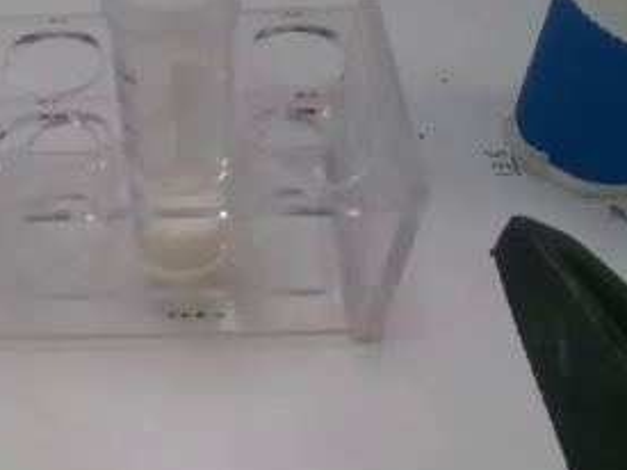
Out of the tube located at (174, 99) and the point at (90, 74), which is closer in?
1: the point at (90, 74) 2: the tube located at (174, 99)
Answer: 2
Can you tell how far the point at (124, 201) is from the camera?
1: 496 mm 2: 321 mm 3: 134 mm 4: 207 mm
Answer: 4
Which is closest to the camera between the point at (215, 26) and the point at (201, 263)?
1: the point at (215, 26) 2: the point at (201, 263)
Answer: 1
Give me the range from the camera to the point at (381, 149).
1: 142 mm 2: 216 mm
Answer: 2
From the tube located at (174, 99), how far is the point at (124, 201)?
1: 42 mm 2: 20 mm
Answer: 1
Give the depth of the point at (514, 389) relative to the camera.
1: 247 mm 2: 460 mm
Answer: 1
